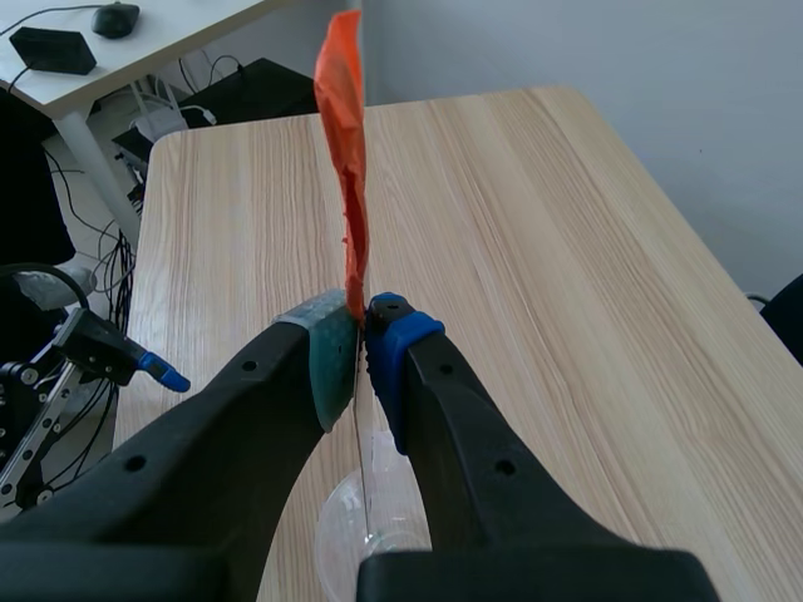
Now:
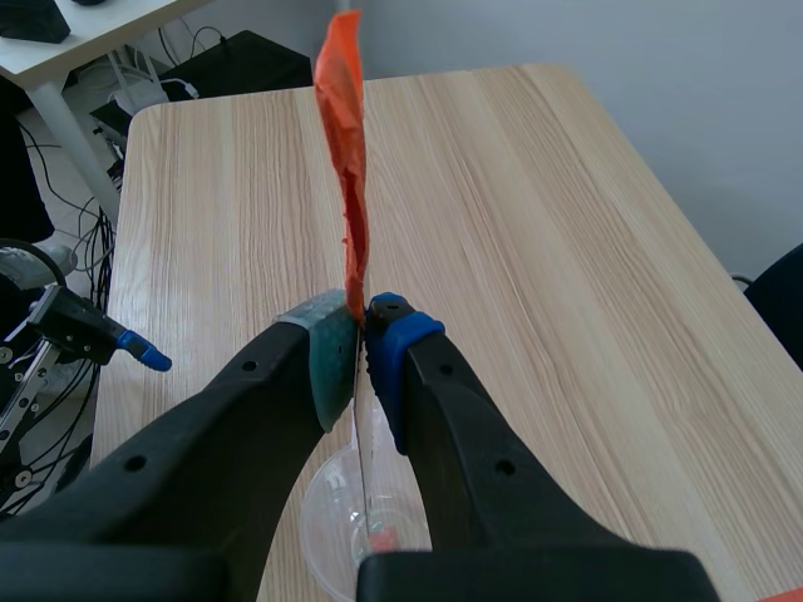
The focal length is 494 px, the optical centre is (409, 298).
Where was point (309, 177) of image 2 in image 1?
[323, 200]
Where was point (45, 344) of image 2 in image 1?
[69, 365]
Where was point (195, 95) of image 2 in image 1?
[213, 122]
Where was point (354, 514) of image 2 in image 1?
[369, 536]
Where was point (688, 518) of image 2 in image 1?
[708, 543]
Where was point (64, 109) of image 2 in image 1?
[88, 137]
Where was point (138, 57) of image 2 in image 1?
[159, 85]
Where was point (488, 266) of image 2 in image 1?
[501, 287]
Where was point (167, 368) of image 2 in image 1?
[185, 389]
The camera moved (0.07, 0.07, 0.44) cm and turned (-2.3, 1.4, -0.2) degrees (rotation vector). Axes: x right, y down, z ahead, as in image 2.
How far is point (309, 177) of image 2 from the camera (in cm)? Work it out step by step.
Same point in image 1: (323, 200)
Lens distortion: small
With the camera's turn undone = (323, 200) rotated by (2.3, -1.4, 0.2) degrees = (310, 178)
Shift in x = 310 - 309 = 1 px, too small to triangulate
Depth by eye ~ 56.0 cm
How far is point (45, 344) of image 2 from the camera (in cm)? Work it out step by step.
Same point in image 1: (69, 365)
Lens distortion: small
With the camera's turn undone = (69, 365) rotated by (2.3, -1.4, 0.2) degrees = (52, 345)
Shift in x = 52 - 45 = 7 px, too small to triangulate
Depth by eye ~ 31.5 cm
